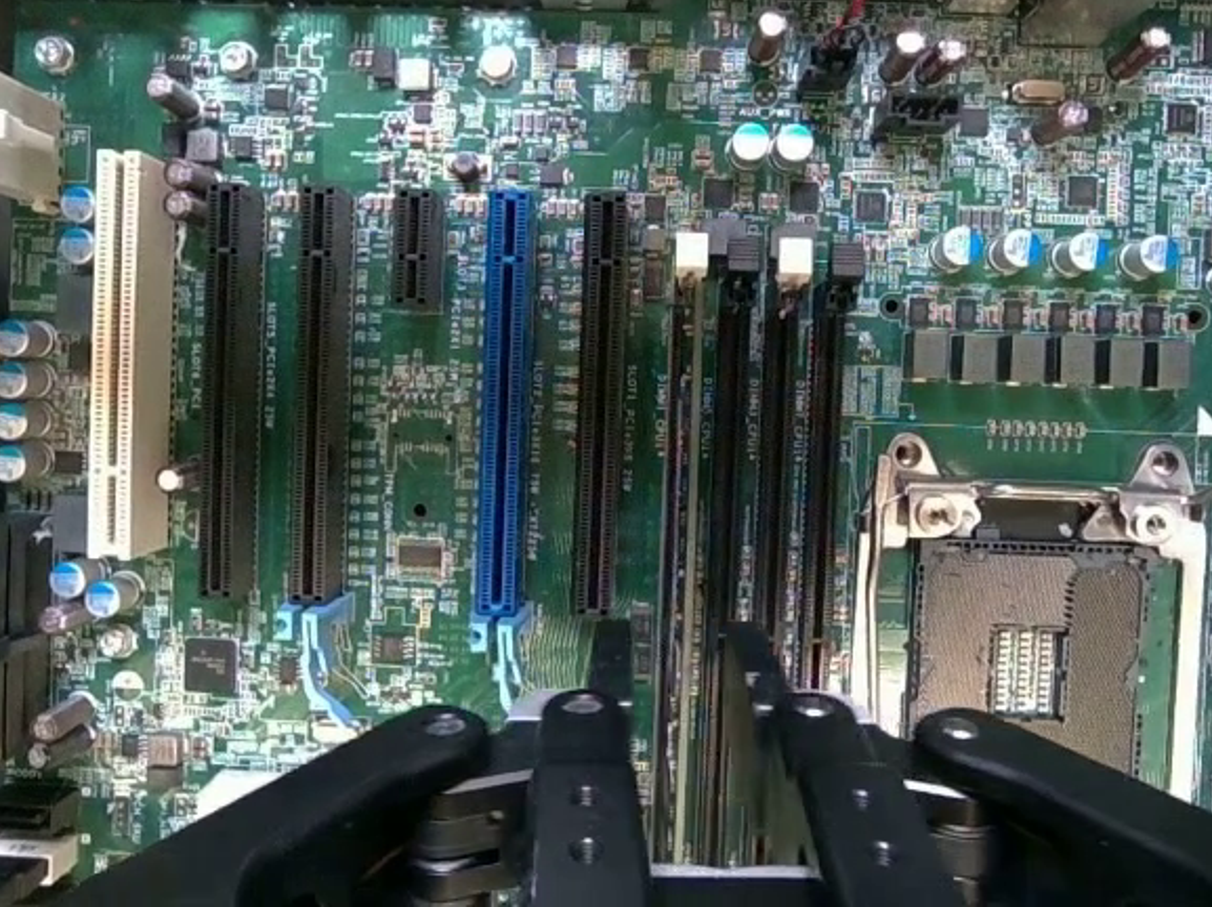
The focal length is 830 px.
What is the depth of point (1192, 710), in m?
0.181
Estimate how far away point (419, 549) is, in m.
0.186
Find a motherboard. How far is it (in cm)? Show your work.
Pixel: (521, 334)
Edge pixels: (638, 13), (651, 842)
Size in pixels = √((651 − 638)² + (842 − 13)²) = 829 px
Physical size ≈ 18.4 cm
Distance = focal length × physical size ÷ size in pixels = 830 × 18.4 ÷ 829 = 18.4 cm
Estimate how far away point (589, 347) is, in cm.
17.9
